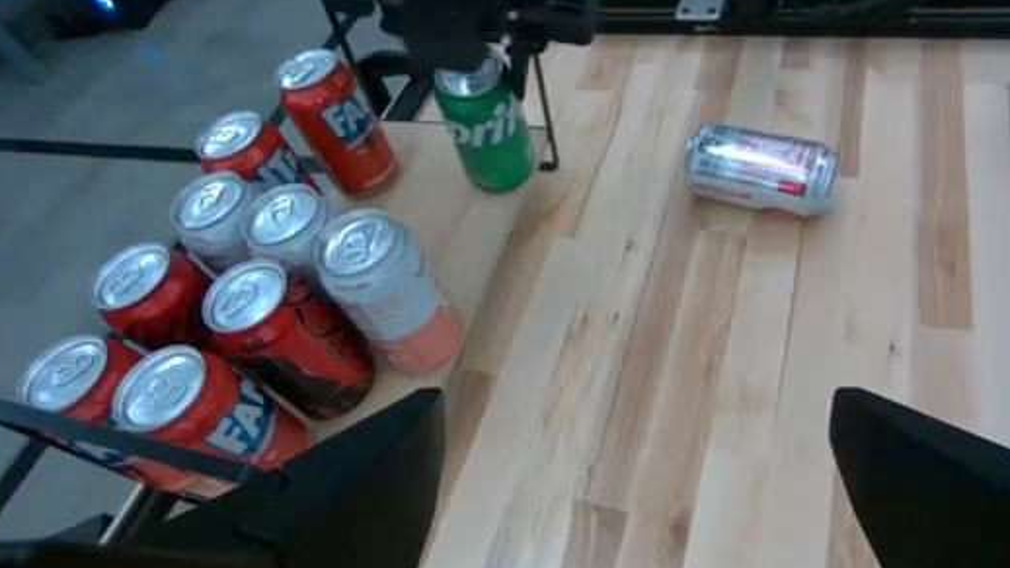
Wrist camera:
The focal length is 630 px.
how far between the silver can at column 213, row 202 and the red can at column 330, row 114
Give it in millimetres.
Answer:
Around 128 millimetres.
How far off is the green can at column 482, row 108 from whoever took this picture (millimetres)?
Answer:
Around 502 millimetres.
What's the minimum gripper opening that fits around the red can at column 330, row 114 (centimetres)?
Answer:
Around 6.0 centimetres.
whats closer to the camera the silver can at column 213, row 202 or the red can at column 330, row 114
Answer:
The silver can.
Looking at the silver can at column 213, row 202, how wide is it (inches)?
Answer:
Around 2.3 inches.
